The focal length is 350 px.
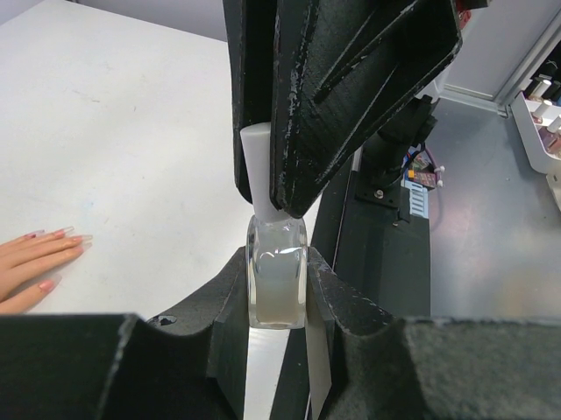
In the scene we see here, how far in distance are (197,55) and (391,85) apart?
0.68 meters

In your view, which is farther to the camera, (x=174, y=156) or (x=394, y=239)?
(x=174, y=156)

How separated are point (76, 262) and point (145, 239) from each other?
82mm

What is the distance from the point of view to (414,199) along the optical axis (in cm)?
54.4

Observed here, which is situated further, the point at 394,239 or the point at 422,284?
the point at 394,239

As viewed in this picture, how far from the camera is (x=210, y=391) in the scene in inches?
2.45

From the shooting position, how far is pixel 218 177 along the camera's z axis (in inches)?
20.47

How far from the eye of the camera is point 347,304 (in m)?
0.09

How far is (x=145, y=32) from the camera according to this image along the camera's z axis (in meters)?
0.72

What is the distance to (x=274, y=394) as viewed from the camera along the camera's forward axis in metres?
0.36

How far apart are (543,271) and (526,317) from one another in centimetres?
9.4

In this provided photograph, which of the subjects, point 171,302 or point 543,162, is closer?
point 171,302

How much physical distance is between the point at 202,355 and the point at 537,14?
0.83 metres

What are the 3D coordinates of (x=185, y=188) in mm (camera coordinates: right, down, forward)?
(-141, -39, 499)

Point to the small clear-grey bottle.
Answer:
(277,284)

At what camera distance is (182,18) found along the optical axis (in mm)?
756

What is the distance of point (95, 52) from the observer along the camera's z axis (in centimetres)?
66.5

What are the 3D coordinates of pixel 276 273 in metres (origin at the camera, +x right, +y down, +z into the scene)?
(-0.002, 0.020, 0.121)
